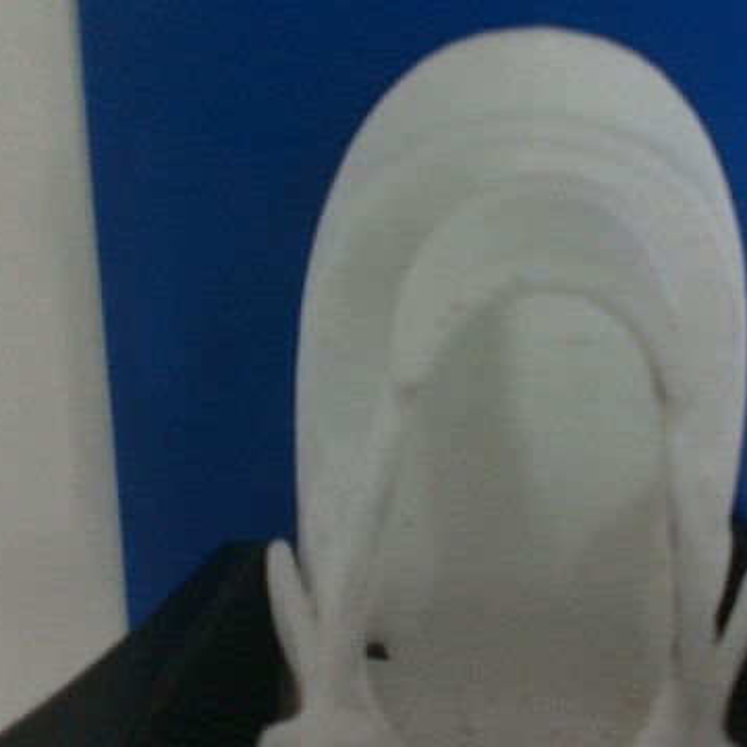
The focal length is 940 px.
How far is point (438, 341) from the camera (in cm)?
12.0
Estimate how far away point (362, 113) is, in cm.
12.4
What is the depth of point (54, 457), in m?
0.147
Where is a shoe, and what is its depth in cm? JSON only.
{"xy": [526, 339], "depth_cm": 11.9}
